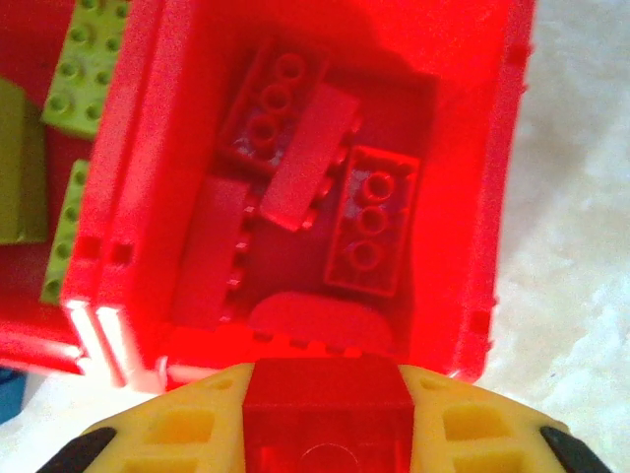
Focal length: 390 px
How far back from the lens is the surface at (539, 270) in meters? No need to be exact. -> 0.21 metres.
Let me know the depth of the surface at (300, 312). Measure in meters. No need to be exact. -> 0.16 metres.
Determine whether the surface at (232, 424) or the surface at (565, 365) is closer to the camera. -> The surface at (232, 424).
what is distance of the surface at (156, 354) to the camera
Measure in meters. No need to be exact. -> 0.14 metres.
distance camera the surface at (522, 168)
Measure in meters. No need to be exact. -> 0.21 metres.
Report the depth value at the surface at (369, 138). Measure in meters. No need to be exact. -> 0.20 metres.
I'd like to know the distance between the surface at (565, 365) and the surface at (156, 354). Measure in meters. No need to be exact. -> 0.20 metres.
